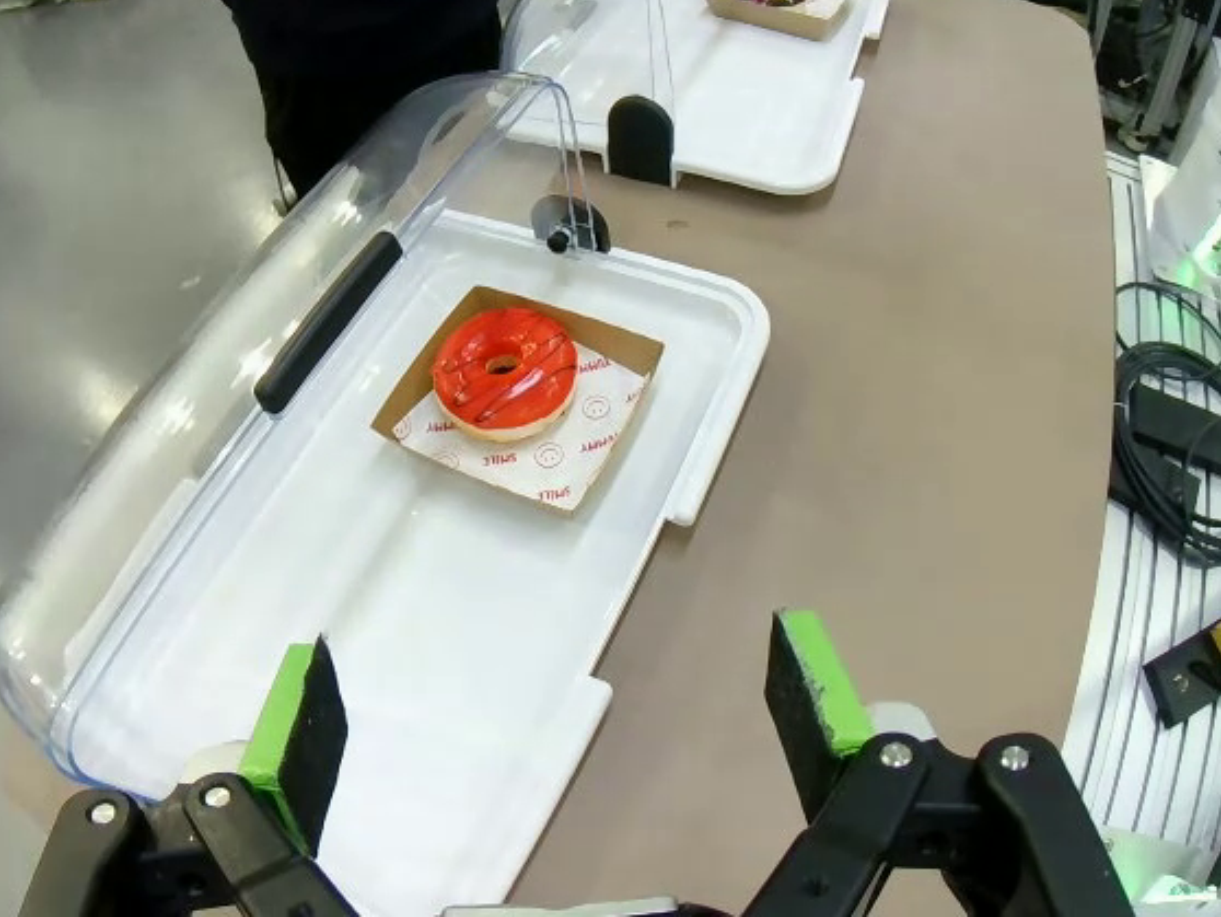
To pick up the red donut near [506, 368], how wide is it across? Give it in centimeters. Leave out the unit.
8.7
